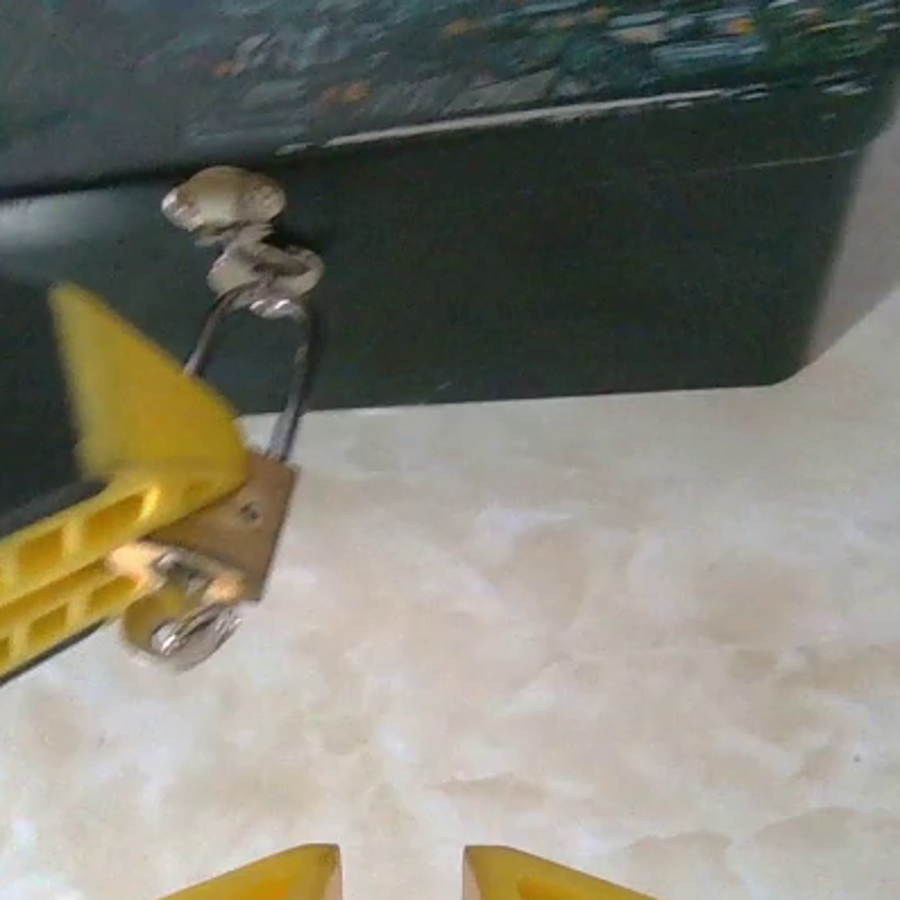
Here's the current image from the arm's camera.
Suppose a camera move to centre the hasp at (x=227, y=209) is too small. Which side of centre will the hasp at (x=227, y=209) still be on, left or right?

left

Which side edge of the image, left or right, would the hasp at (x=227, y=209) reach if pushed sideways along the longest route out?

right

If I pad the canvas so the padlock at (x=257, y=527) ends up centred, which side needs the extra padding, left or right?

left

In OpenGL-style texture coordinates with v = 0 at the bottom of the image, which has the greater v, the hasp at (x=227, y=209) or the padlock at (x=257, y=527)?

the hasp

